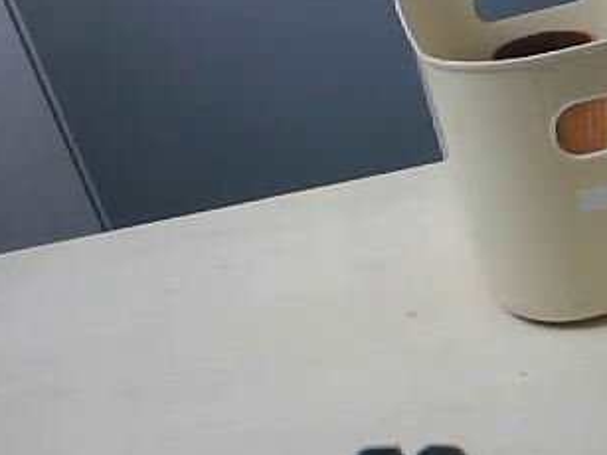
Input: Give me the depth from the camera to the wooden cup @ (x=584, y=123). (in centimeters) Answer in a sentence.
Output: The wooden cup @ (x=584, y=123) has a depth from the camera of 57.9cm.
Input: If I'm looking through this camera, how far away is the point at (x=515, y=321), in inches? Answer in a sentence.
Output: From where the picture was taken, the point at (x=515, y=321) is about 20.2in away.
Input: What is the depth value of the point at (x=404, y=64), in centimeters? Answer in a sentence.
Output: In this image, the depth of the point at (x=404, y=64) is roughly 107.3cm.
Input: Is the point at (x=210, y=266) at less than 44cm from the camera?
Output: no
